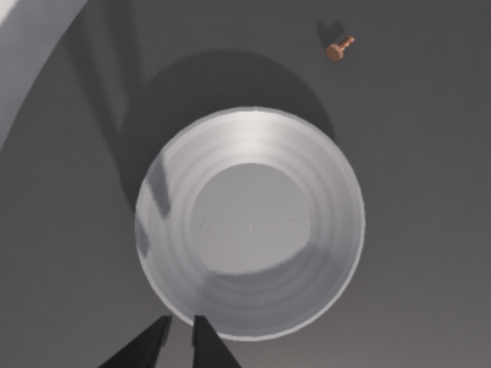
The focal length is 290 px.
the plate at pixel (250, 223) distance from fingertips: 8 centimeters
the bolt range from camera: 19 centimeters
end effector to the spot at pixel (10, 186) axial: 4 centimeters
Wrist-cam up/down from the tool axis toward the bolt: Up
